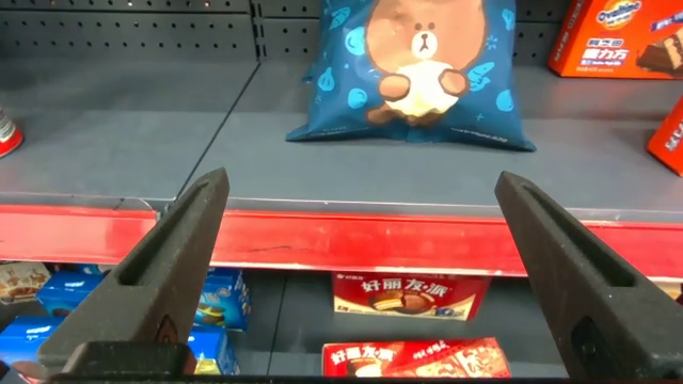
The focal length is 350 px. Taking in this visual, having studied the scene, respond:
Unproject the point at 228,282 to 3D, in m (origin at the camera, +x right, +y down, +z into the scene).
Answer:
(-0.176, 0.146, 0.560)

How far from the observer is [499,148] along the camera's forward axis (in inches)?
12.05

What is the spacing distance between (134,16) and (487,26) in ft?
1.40

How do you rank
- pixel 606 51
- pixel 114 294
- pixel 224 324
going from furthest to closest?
pixel 224 324, pixel 606 51, pixel 114 294

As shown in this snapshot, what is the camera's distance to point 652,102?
15.26 inches

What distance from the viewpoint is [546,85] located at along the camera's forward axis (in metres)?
0.43

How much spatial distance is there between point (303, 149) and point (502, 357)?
418mm

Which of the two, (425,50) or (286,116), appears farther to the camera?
(286,116)

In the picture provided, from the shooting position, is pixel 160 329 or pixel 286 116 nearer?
pixel 160 329

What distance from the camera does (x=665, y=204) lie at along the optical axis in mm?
248

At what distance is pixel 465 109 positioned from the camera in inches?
11.07

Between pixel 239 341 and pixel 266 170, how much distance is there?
0.46 meters

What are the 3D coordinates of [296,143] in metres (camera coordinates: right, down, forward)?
(-0.037, -0.042, 0.307)

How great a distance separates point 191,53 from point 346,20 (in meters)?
0.29

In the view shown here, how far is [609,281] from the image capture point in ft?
0.26

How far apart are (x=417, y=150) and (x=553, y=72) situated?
300mm

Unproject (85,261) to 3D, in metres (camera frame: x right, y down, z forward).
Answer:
(-0.186, 0.052, 0.256)

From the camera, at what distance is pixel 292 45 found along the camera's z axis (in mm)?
474

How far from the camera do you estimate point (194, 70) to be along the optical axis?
44.7 centimetres

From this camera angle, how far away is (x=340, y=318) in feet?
2.14

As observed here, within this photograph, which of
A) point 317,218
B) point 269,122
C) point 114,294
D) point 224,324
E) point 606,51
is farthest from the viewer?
point 224,324

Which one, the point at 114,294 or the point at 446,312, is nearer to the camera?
the point at 114,294

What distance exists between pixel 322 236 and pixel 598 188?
0.692 ft
